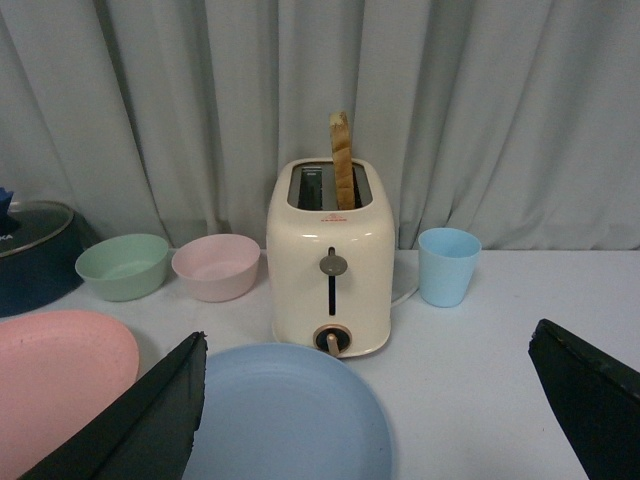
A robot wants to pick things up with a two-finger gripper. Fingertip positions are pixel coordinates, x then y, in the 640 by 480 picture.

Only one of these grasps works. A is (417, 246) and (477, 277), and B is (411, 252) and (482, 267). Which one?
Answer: B

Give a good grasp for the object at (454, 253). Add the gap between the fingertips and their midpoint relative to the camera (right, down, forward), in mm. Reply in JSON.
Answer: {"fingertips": [[410, 254], [482, 268]], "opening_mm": 90, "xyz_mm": [159, 21, 506]}

